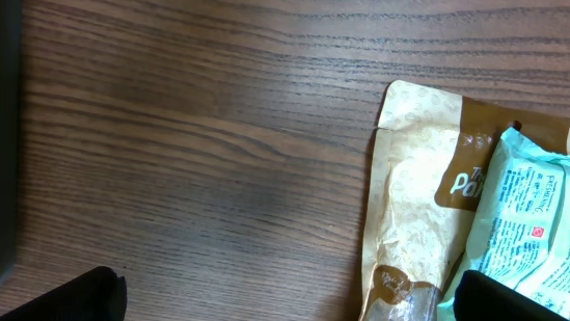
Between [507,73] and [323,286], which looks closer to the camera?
[507,73]

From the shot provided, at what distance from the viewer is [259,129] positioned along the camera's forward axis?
0.190m

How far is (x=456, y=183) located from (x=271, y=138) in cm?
10.8

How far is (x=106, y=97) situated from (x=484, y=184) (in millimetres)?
215

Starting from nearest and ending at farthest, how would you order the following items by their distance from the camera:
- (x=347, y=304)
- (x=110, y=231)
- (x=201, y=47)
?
(x=201, y=47), (x=110, y=231), (x=347, y=304)

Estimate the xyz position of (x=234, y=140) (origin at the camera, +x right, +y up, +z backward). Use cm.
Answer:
(-2.9, 1.1, -19.1)

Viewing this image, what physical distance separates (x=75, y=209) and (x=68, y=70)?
3.14 inches

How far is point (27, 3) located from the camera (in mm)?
166

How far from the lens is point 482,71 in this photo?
188mm

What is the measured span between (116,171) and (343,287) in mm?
158

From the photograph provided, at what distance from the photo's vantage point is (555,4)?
18.1 cm

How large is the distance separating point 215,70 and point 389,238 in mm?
133

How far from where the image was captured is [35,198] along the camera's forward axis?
0.193 metres

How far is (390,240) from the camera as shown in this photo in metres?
0.190

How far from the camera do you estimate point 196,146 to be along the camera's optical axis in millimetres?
190

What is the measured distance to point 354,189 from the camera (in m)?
0.203

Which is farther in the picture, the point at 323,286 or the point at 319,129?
the point at 323,286

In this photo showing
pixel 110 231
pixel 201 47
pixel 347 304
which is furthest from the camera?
pixel 347 304

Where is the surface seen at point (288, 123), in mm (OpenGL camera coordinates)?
(2, 21, -190)

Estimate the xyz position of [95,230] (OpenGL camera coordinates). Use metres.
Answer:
(-0.115, -0.042, -0.201)

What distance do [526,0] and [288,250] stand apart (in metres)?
0.192

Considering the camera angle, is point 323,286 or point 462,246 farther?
point 323,286

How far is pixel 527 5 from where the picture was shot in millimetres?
180
